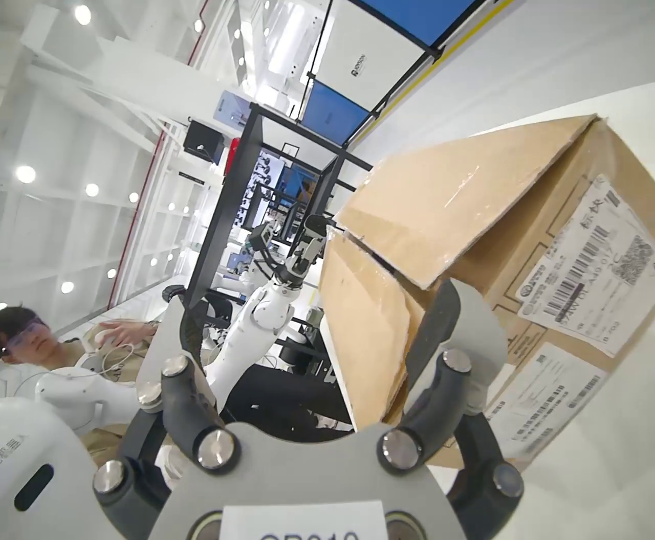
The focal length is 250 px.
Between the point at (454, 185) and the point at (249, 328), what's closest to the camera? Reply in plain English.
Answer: The point at (454, 185), by the look of it.
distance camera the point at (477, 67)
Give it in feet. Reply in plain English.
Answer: About 4.8 feet from the camera.
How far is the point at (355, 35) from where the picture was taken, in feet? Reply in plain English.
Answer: I'd say 6.5 feet.
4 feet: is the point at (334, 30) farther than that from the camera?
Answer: yes
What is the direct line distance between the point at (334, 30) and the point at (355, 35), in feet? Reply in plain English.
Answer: Roughly 0.6 feet in a straight line.
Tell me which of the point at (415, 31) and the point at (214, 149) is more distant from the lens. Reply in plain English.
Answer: The point at (214, 149) is the farther one.
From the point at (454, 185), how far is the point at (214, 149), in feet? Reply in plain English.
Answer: About 14.3 feet, straight-line.
